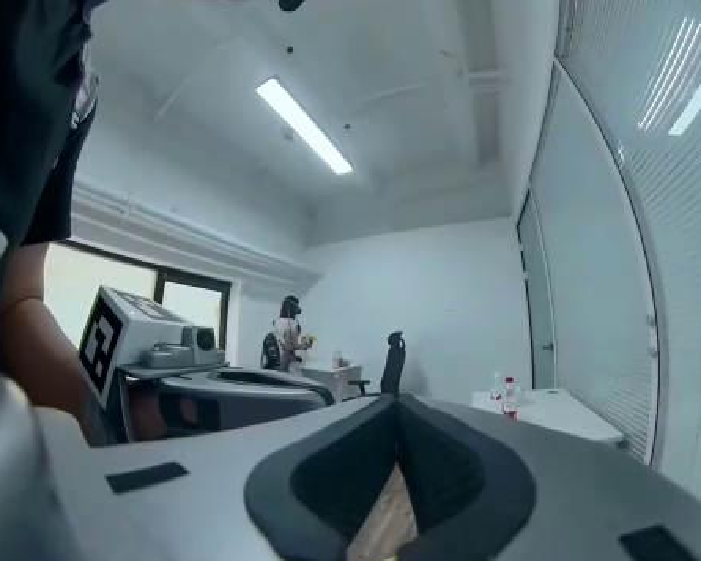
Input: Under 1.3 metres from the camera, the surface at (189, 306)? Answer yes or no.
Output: No
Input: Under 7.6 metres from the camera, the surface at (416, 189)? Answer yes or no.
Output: Yes
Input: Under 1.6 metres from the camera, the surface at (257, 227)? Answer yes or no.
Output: No
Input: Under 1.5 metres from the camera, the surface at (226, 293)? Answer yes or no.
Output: No
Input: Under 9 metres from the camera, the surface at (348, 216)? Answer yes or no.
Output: Yes
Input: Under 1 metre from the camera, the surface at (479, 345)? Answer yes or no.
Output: No
